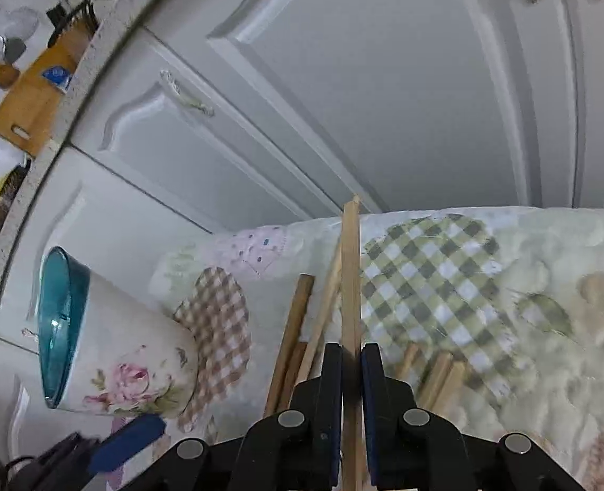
Give me the direct distance from the spot at (x=193, y=451) to the single chopstick at (x=350, y=277).
A: 4.2 centimeters
B: 8.8 centimeters
C: 18.2 centimeters
B: 8.8 centimeters
The single chopstick at (x=350, y=277) or the utensil holder at (x=119, y=351), which one's closer?
A: the utensil holder
B: the single chopstick
B: the single chopstick
What is the range offset of the spot at (x=537, y=437) behind the spot at (x=193, y=451)?
A: 2.3 centimeters
B: 6.1 centimeters
C: 3.7 centimeters
C: 3.7 centimeters
Distance of the spot at (x=330, y=80) from camera < 80 centimeters?
A: Yes
B: No
A: Yes
Depth-wise, which is further back, the spot at (x=182, y=173) or the spot at (x=513, y=62)?
A: the spot at (x=513, y=62)
B: the spot at (x=182, y=173)
B: the spot at (x=182, y=173)
Work out how far the spot at (x=571, y=79) is from the camera's viewpoint.
A: 23.3 centimeters
B: 46.6 centimeters
A: 23.3 centimeters
Say the depth of the spot at (x=574, y=70).
A: 22.2 centimeters
B: 43.7 centimeters
C: 11.3 centimeters
D: 5.7 centimeters
A: 22.2 centimeters
Judging from the image, how far is the spot at (x=571, y=79) from the utensil holder at (x=119, y=351)?
A: 49.6 centimeters
B: 92.7 centimeters
A: 49.6 centimeters
